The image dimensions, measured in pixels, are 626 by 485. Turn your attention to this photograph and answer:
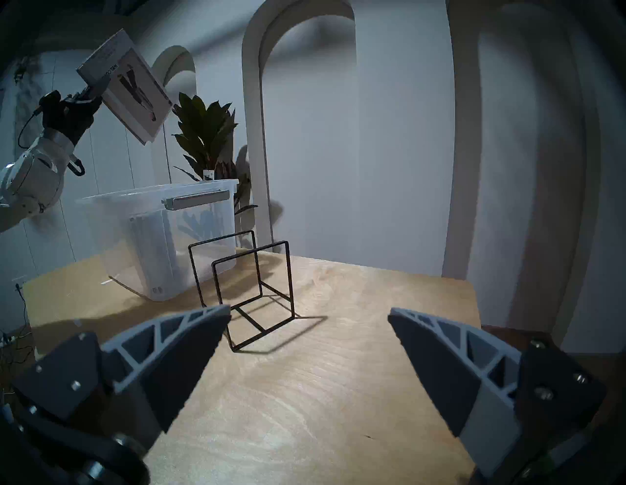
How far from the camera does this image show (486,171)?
120.4 cm

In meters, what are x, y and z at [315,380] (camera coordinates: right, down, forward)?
(0.008, 0.170, 0.282)

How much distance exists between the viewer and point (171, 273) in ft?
1.543

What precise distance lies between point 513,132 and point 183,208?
1.574 m

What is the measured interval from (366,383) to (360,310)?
0.515 ft

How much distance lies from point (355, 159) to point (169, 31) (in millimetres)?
2024

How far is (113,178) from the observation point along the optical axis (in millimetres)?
2215

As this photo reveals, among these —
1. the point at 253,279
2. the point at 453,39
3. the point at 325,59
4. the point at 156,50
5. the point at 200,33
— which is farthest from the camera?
the point at 156,50

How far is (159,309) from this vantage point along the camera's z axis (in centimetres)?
44.9

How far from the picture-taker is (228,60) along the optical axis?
59.32 inches

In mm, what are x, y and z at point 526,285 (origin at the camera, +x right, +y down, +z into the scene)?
(1310, 259, 1241)

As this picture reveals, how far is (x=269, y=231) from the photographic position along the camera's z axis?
6.454 ft

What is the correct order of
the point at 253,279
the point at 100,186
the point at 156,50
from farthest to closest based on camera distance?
the point at 100,186 → the point at 156,50 → the point at 253,279

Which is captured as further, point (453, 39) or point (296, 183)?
point (296, 183)

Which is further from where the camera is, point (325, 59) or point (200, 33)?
point (200, 33)

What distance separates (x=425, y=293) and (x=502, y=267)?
4.095ft

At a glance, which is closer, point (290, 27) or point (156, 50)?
point (290, 27)

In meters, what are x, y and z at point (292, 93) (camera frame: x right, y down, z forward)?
(-0.117, -1.039, 1.580)

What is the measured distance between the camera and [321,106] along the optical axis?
151.7cm

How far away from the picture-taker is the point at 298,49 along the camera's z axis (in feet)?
4.807

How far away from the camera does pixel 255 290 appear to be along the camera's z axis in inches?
20.20

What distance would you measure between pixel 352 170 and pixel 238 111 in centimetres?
89.7

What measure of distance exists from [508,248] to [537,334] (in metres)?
0.626
